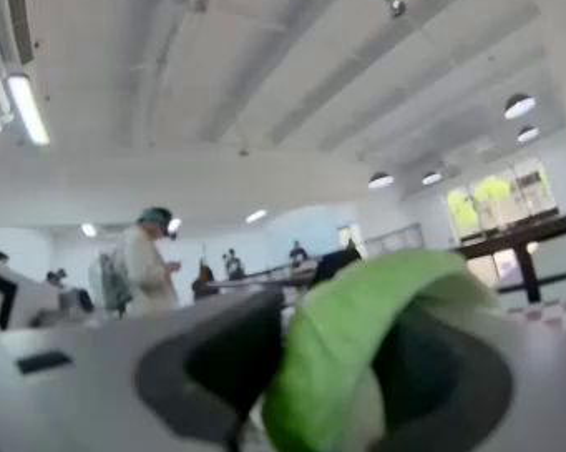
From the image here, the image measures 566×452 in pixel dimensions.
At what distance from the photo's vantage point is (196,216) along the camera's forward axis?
188.03 inches

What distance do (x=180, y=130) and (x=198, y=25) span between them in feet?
7.808

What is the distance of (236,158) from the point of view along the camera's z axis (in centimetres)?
502.8

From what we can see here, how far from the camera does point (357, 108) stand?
15.037ft

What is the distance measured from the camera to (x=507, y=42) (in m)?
2.478

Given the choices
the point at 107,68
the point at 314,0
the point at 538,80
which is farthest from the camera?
the point at 538,80

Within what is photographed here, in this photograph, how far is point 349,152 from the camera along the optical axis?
20.099 feet

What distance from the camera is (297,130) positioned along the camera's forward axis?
192.56 inches

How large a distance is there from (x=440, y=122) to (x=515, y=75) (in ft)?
6.747

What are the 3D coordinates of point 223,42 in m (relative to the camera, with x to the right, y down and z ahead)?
(-0.790, -2.120, 2.457)

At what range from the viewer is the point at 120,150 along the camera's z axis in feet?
13.361

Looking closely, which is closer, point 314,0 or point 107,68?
point 314,0

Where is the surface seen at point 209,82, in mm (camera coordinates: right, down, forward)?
(-1095, -1965, 3124)

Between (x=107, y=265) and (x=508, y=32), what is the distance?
5.898 metres

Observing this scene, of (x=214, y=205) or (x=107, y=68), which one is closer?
(x=107, y=68)

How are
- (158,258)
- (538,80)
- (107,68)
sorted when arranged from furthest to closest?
(538,80)
(107,68)
(158,258)

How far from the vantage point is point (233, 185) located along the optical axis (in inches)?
198.44

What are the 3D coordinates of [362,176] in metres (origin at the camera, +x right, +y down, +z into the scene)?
(2.216, -1.328, 6.618)

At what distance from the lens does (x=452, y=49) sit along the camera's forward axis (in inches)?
115.40

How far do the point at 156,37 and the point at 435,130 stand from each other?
6384mm

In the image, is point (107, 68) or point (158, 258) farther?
point (107, 68)

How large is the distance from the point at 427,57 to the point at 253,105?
3.211m

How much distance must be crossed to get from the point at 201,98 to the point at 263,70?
1.086 meters
